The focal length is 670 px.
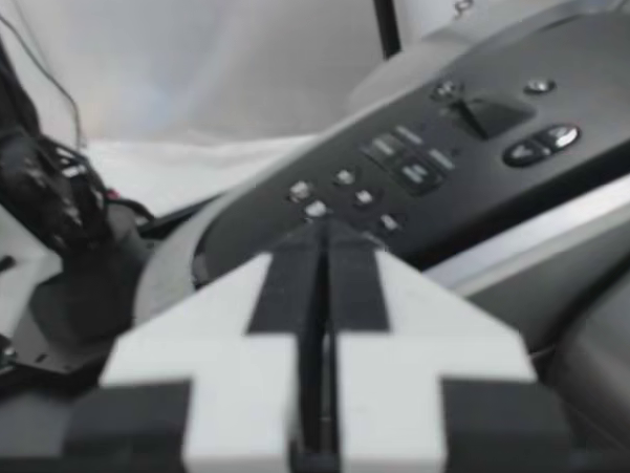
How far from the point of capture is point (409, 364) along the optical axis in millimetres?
66

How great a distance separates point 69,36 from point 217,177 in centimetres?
28.2

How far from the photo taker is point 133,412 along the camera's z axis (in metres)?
0.061

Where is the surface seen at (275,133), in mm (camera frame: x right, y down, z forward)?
(-54, -140, 912)

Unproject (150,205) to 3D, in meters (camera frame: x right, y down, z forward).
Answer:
(-0.206, -0.039, 0.838)

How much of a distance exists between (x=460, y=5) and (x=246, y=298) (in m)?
0.573

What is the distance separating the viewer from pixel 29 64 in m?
0.919

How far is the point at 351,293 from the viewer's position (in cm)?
8.4

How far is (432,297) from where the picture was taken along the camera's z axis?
0.082 m

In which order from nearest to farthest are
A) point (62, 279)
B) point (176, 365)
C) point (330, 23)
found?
point (176, 365) < point (62, 279) < point (330, 23)

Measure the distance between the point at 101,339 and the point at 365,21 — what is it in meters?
0.469

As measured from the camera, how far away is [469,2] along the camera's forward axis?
0.593 m

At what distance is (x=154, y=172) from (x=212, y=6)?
23.2cm

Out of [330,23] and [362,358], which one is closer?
[362,358]

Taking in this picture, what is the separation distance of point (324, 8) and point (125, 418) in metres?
0.792

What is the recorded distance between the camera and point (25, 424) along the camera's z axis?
586mm

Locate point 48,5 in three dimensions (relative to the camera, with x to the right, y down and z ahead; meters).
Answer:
(-0.348, -0.302, 0.876)

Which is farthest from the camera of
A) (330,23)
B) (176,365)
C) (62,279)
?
(330,23)

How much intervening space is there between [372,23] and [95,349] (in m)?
0.482

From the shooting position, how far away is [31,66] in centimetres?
92.1

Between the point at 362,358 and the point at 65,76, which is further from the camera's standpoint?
the point at 65,76

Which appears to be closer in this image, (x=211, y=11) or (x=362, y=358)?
(x=362, y=358)

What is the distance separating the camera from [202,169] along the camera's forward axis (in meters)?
0.889
